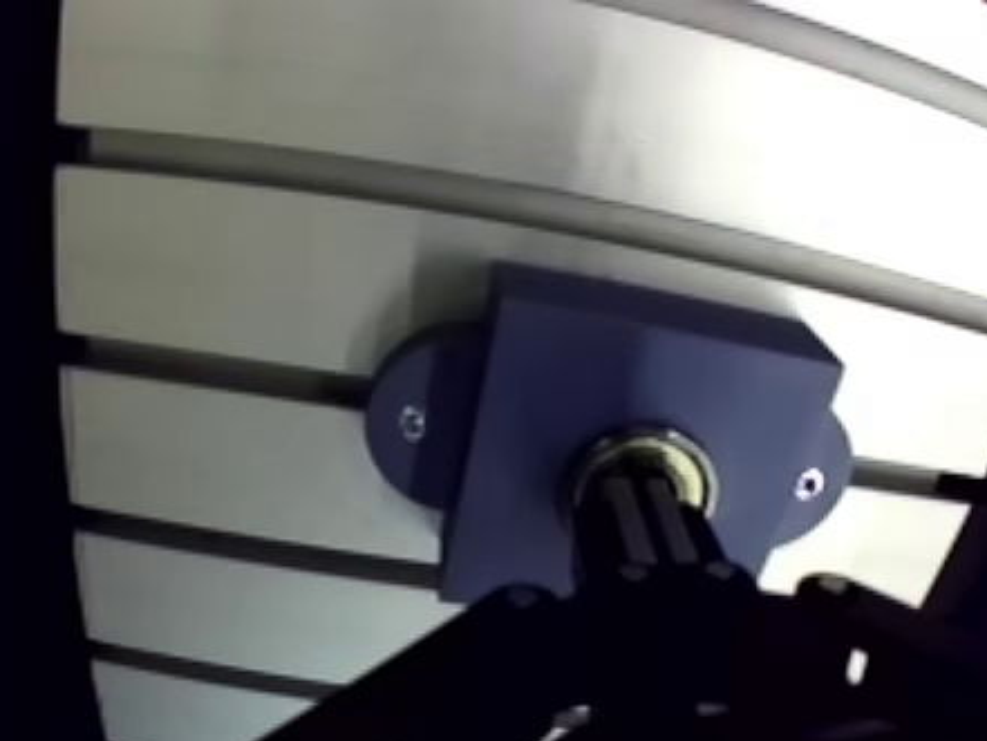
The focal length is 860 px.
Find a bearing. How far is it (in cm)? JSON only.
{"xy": [659, 444], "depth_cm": 17.3}
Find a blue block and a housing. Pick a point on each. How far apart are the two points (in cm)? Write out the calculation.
Blue block: pixel (636, 392), depth ≈ 17.1 cm
Housing: pixel (524, 415), depth ≈ 17.3 cm
Offset across the image ≈ 2.3 cm
Depth offset = 17.3 - 17.1 = 0.2 cm
Straight-line distance = √(offset across the image² + depth offset²) = √(2.3² + 0.2²) = 2.3 cm
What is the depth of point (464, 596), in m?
0.19
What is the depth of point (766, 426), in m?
0.18
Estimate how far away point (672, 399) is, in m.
0.17
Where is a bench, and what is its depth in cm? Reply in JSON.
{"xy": [256, 269], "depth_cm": 18.3}
